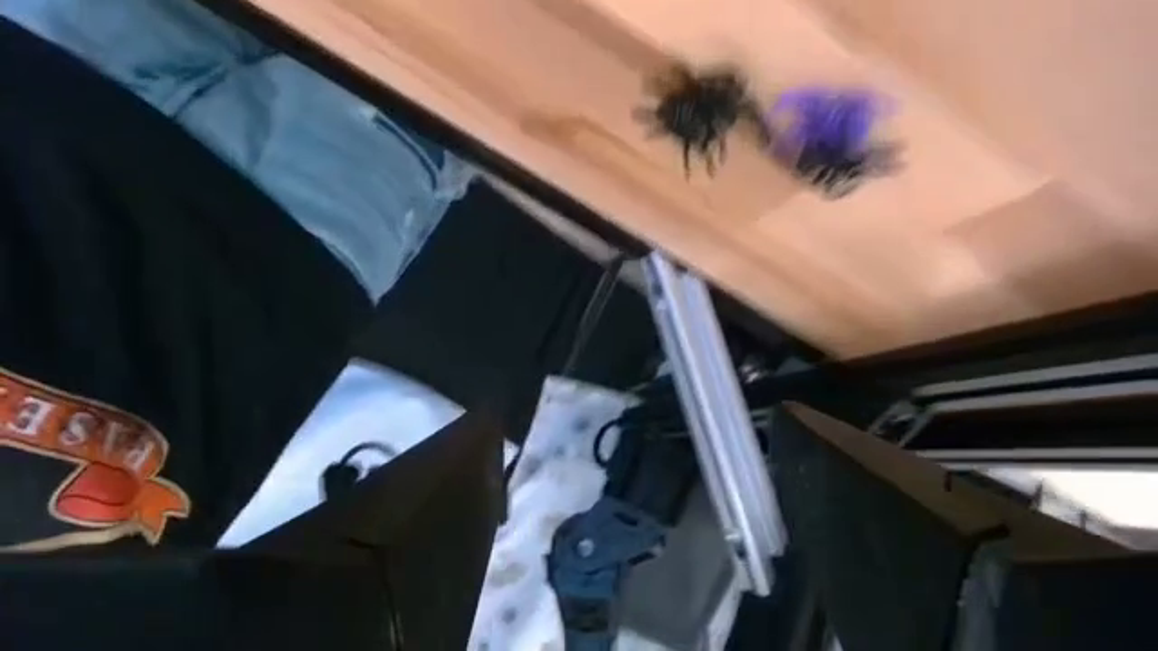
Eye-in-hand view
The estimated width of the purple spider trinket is 1 inch.
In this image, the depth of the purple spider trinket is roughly 6 inches.
